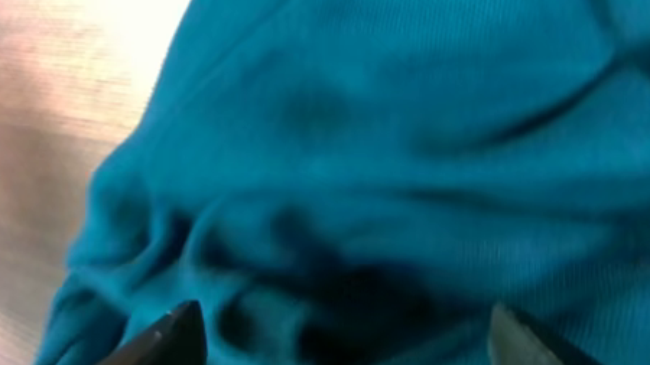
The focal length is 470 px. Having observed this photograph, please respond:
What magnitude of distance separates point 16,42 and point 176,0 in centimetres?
11.9

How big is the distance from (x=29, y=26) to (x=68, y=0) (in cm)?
3.4

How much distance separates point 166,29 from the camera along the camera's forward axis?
21.7 centimetres

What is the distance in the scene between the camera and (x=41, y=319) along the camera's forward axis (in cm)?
29.5

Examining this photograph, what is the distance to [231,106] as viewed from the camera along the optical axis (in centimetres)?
14.3

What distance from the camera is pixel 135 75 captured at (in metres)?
0.230

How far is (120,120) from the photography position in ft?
0.785

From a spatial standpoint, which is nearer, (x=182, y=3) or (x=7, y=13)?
(x=182, y=3)

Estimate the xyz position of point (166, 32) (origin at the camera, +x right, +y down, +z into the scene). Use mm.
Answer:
(-73, -70, 217)

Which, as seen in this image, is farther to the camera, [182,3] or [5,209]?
[5,209]

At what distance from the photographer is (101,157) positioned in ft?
0.819

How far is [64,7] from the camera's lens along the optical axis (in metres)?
0.246

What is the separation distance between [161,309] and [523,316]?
121 mm

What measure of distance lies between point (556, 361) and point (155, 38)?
213 mm

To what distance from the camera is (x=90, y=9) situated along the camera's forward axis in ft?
0.779

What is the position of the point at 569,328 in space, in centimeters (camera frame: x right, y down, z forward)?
(7.0, 4.2, 13.1)

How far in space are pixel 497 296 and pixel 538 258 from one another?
1.7cm

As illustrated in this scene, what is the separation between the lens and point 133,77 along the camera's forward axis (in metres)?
0.231

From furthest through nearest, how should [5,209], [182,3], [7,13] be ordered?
1. [5,209]
2. [7,13]
3. [182,3]

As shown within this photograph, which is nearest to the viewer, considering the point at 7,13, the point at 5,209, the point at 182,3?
the point at 182,3

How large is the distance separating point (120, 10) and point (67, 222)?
4.77 inches

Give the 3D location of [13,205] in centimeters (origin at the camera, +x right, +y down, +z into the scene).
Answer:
(-18.4, 1.3, 29.1)
